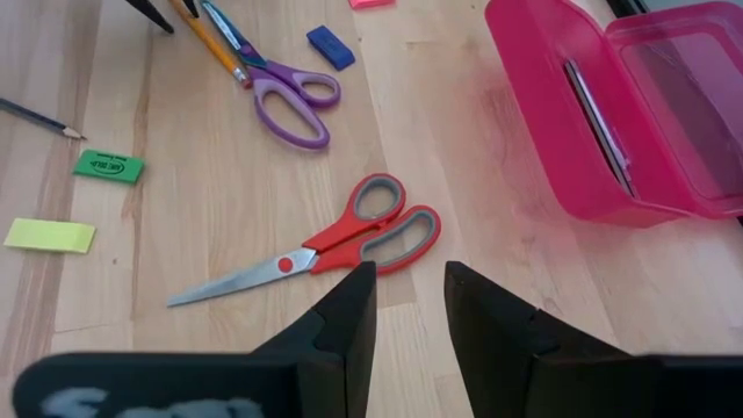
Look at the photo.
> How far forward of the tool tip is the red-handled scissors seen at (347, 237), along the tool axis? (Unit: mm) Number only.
152
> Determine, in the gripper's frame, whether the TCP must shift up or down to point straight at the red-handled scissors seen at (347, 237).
down
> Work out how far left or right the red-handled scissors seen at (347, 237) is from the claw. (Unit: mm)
left: 29
